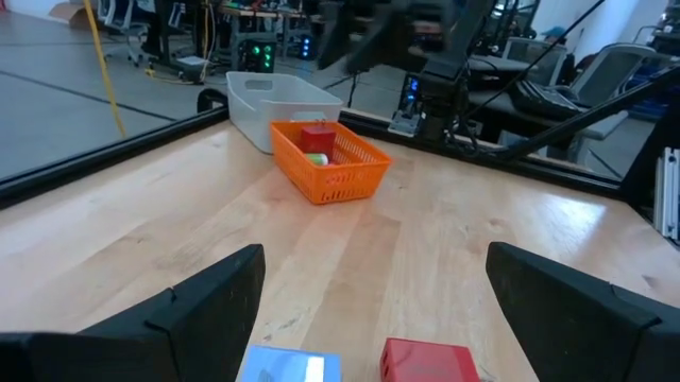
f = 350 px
the red block at (414,361) lateral side - Right.
camera range to the red block at (414,361) - 21.1 cm.
